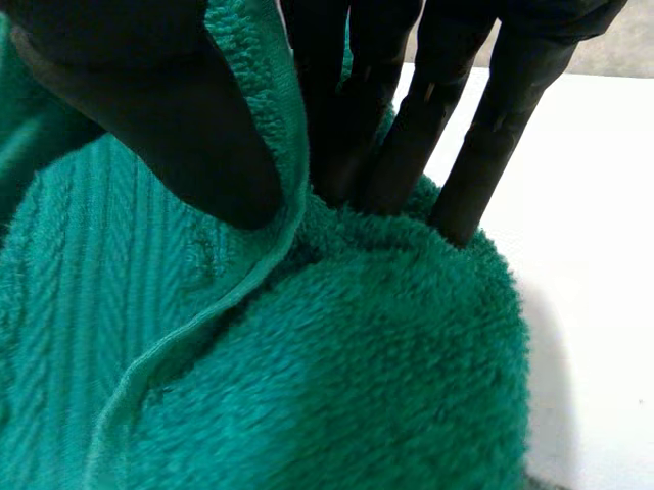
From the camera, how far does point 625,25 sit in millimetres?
493

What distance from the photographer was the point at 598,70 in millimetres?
528

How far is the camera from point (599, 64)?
52.4 cm

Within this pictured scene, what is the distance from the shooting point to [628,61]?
1.669ft

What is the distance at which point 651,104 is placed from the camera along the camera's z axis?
40.3 cm

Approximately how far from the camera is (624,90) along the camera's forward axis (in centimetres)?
44.8
